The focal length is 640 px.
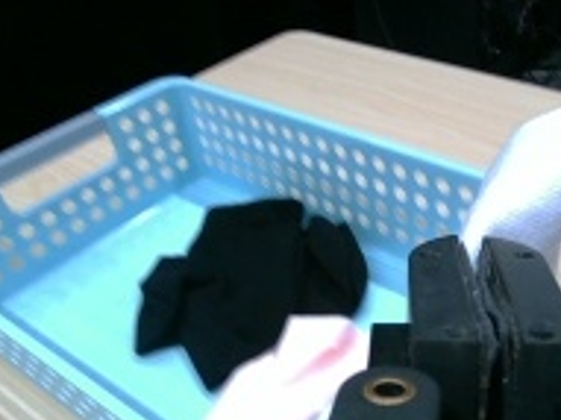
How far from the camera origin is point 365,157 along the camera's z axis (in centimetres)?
38.5

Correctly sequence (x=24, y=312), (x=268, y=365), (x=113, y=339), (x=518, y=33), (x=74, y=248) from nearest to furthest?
(x=268, y=365) → (x=113, y=339) → (x=24, y=312) → (x=74, y=248) → (x=518, y=33)

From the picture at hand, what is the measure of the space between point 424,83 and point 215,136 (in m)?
0.23

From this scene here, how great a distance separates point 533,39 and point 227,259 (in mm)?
1828

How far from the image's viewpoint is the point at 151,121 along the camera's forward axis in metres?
0.48

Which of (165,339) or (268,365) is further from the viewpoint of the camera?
(165,339)

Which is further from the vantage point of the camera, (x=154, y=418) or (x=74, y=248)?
(x=74, y=248)

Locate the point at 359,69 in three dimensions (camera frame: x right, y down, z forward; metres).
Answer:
(0.084, -0.144, 0.661)

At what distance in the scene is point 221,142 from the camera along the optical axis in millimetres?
483

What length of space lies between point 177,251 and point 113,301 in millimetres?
55

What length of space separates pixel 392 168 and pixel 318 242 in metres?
0.07

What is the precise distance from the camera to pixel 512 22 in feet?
6.47

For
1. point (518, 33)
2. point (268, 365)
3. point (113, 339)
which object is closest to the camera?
point (268, 365)

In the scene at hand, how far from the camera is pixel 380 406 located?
66mm

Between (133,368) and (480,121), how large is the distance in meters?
0.34

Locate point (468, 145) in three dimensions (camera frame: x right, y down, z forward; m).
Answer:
(0.155, -0.054, 0.513)

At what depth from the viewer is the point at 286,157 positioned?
17.23 inches

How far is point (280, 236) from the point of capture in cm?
41.9

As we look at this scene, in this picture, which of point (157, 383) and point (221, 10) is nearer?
point (157, 383)

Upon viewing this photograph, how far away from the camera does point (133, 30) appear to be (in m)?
1.54

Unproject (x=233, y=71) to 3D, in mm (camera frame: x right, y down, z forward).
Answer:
(-44, -143, 698)

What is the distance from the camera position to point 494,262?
9.5 cm

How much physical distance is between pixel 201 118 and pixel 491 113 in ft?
0.82
